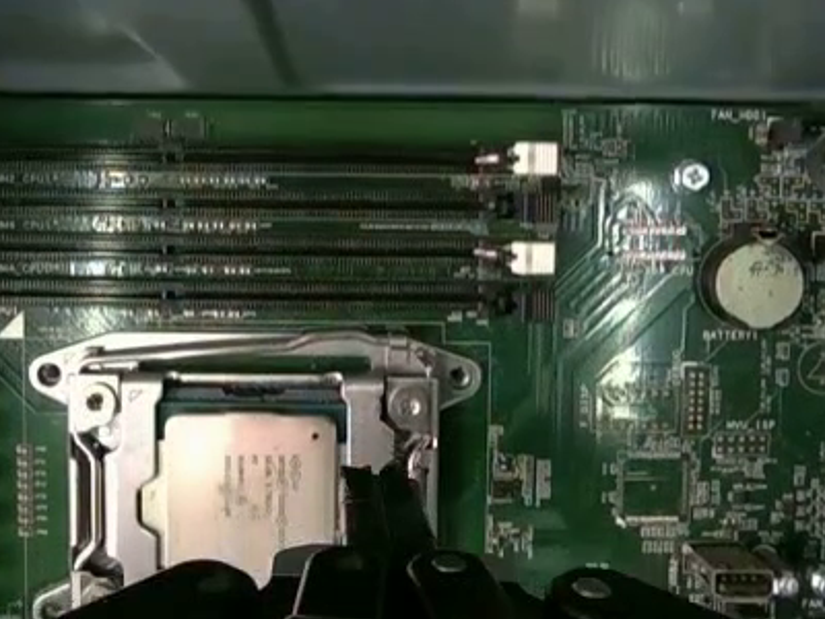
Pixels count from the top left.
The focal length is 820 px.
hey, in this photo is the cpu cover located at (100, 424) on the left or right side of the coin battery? left
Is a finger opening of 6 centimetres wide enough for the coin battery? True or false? true
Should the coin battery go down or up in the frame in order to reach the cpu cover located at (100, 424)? down
